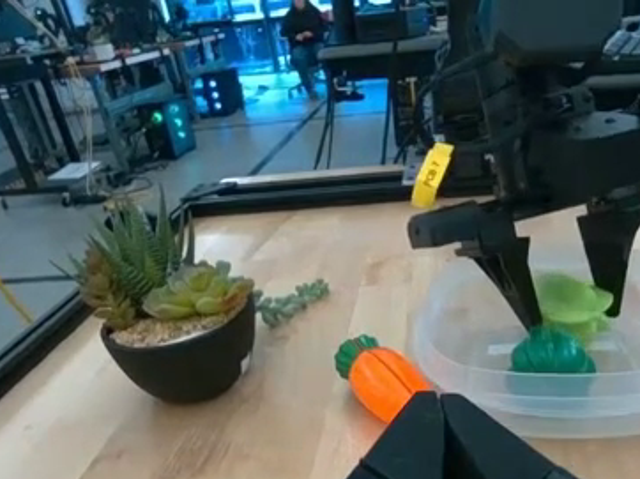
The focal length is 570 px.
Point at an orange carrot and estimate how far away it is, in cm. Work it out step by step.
Location: (384, 375)
Opposite edges: (357, 396), (400, 353)
Size in the image = √((400 - 357)² + (396 - 353)²) = 61 px
Actual size ≈ 3.7 cm
Depth = focal length × actual size / size in the image = 570 × 3.7 / 61 = 34.6 cm
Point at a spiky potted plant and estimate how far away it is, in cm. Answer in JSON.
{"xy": [167, 319], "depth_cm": 37.5}
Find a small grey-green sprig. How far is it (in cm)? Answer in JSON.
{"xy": [285, 301], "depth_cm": 49.4}
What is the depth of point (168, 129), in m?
4.46
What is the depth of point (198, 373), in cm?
37.4
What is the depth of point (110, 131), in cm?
415.1
